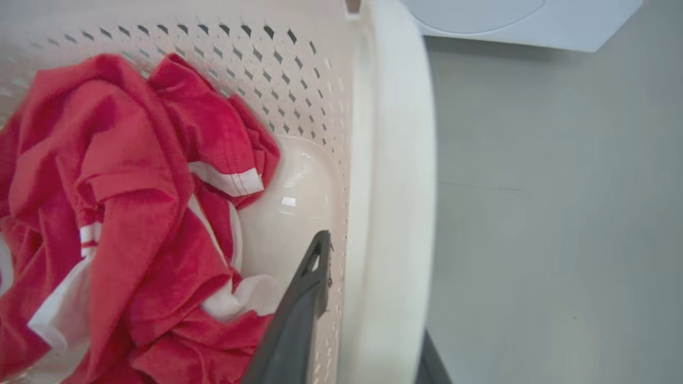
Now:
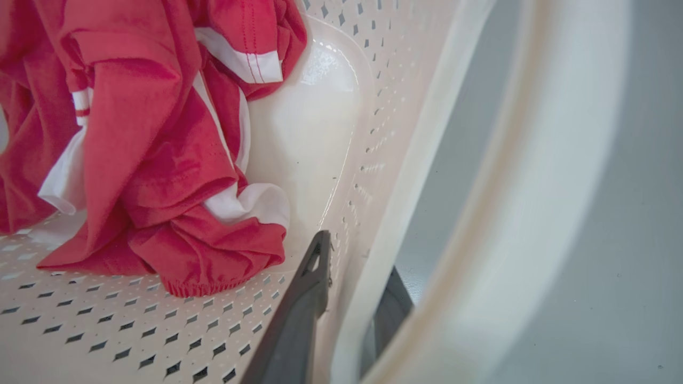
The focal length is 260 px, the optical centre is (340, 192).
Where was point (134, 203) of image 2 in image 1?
[136, 318]
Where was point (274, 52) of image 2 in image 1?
[253, 169]
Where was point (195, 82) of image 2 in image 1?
[190, 202]
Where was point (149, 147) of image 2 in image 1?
[150, 262]
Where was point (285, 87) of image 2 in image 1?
[267, 190]
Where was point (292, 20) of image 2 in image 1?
[265, 142]
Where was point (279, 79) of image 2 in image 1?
[261, 188]
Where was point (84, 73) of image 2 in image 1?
[93, 211]
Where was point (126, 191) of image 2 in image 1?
[127, 307]
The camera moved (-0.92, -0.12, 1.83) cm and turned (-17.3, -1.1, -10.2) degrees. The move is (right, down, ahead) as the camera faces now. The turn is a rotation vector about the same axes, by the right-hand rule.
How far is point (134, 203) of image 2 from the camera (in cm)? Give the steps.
Same point in image 1: (136, 318)
Lens distortion: too large to triangulate
Estimated depth ≈ 12.0 cm
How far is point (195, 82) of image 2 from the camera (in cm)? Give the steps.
Same point in image 1: (190, 202)
Lens distortion: small
With the camera's turn undone = (190, 202) rotated by (17.3, 1.1, 10.2) degrees = (197, 95)
Shift in y = 95 - 82 = 13 px
Pixels from centre = 95 - 192 = -97 px
Depth = (focal length · move down - pixels from centre · move ahead) / shift = (260 · (-0.12) - (-97) · 1.83) / 13 = (-31.2 - (-177.51)) / 13 = 146.31 / 13 = 11.3 cm
